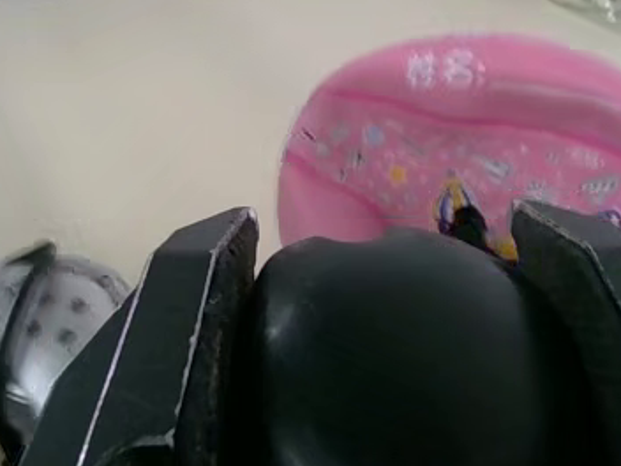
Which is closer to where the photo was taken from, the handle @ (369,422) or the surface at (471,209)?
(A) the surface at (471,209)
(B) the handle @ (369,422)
(B)
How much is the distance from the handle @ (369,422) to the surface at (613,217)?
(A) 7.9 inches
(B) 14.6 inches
(A)
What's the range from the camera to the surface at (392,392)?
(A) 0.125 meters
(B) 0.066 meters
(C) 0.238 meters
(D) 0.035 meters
(B)
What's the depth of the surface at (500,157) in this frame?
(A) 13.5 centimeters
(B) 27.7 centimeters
(B)
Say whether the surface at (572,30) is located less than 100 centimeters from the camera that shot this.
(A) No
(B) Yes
(B)
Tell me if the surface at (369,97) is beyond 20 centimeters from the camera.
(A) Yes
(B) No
(A)
